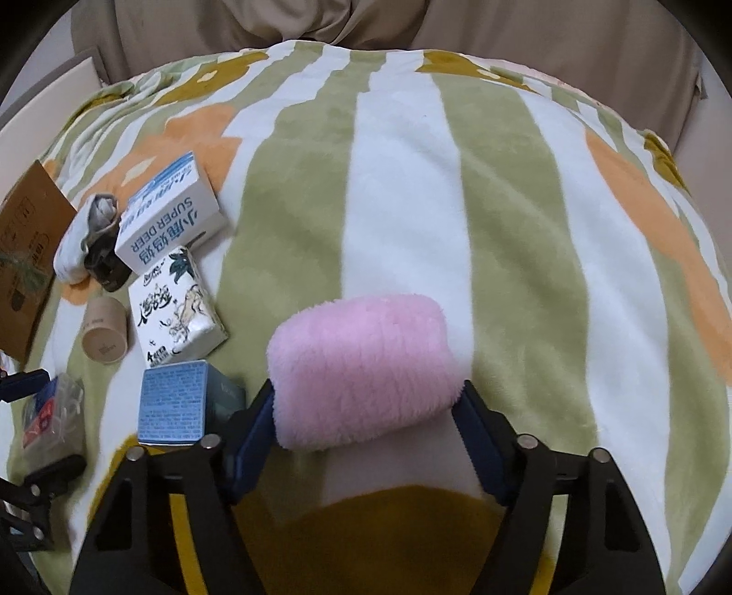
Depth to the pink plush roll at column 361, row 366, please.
9.1 cm
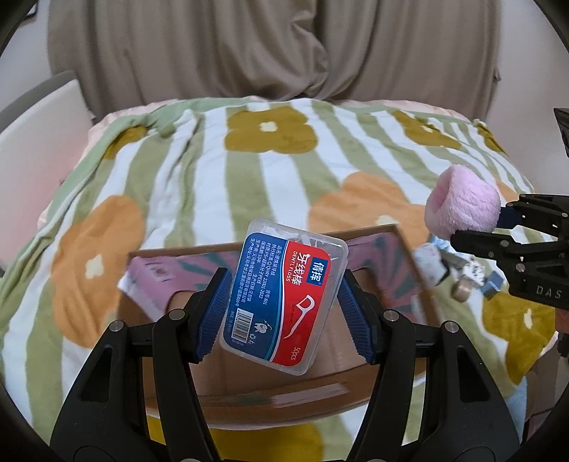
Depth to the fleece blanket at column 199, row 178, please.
42.1 cm
